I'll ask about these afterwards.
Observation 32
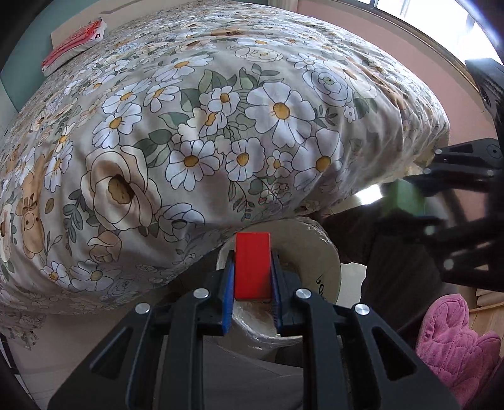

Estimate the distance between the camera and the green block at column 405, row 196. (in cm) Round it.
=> 11cm
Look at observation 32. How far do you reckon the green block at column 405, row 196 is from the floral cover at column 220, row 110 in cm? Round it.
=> 18cm
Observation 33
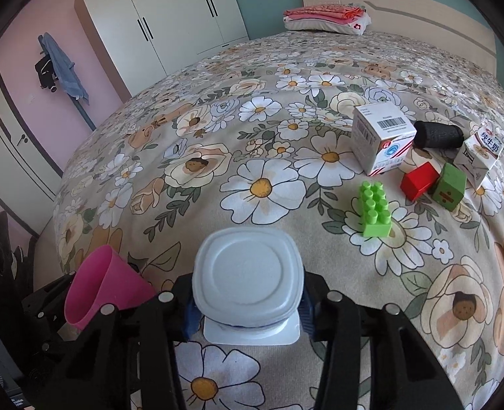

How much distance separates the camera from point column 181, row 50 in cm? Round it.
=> 151cm
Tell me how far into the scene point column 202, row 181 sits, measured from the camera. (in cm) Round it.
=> 22cm
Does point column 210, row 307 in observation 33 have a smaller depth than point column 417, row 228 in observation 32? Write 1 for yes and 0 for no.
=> 1
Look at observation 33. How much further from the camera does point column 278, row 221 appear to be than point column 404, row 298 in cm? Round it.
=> 7cm
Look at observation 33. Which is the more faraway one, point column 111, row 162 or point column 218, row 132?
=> point column 111, row 162
